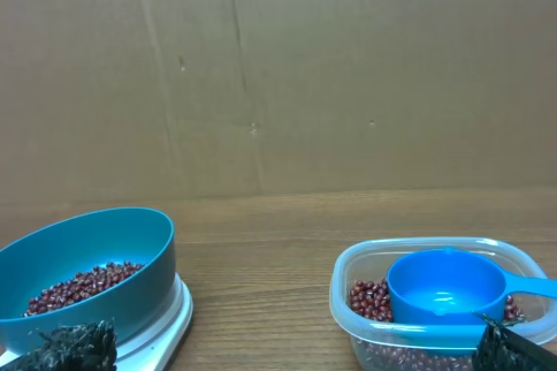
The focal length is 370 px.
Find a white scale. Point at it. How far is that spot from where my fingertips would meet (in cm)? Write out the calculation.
Where the fingertips would meet: pixel (297, 342), depth: about 9.5 cm
White scale: pixel (146, 350), depth: about 31.5 cm
Ahead = object depth - fingertip depth = 31.5 - 9.5 = 22.0 cm
Right of the fingertips: about -12.9 cm
Down from the fingertips: about 8.8 cm
Straight-line distance = sqrt(ahead^2 + right^2 + down^2) = sqrt(22.0^2 + (-12.9)^2 + 8.8^2) = 27.0 cm
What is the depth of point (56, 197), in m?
0.725
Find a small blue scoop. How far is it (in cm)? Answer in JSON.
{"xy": [451, 286], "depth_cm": 32.1}
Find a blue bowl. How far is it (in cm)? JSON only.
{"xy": [123, 234], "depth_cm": 39.2}
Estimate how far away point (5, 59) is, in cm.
62.0
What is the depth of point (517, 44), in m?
0.508
